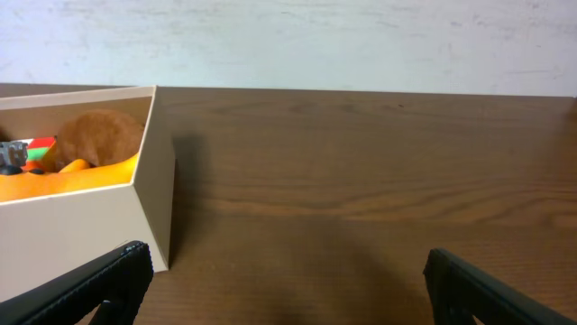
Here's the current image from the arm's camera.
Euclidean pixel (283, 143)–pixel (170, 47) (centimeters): 32
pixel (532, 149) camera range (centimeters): 43
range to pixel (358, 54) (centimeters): 56
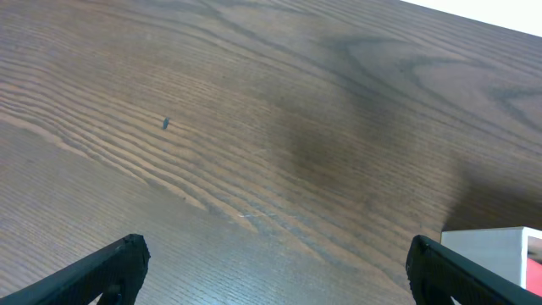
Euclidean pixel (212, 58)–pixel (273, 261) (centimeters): 26
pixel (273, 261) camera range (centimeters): 28
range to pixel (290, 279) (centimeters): 27
